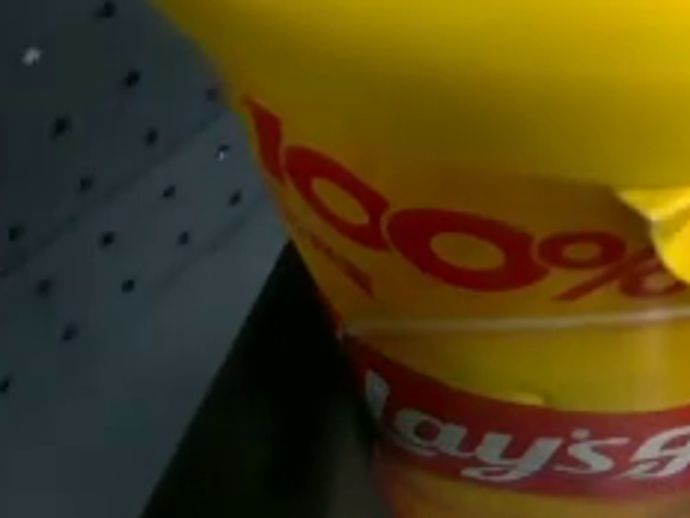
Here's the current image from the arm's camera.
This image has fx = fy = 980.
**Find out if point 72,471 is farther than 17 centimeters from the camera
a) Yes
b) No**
a)

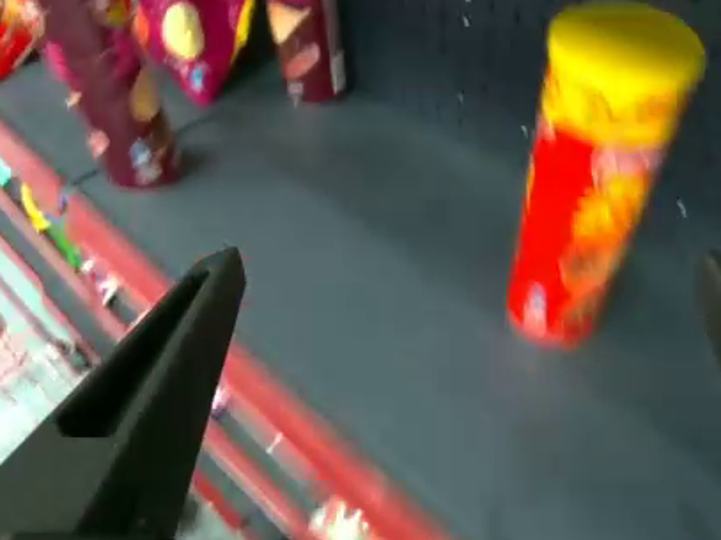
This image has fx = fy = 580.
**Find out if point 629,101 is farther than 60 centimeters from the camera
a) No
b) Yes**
a)

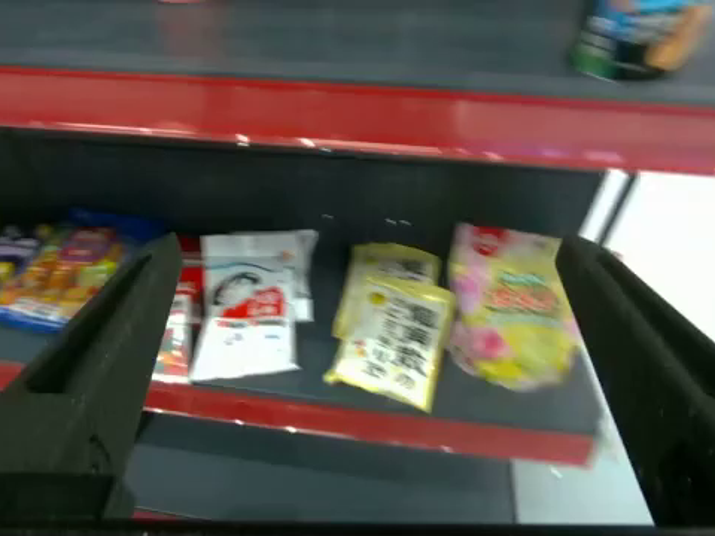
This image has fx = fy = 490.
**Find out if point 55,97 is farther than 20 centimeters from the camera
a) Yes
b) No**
a)

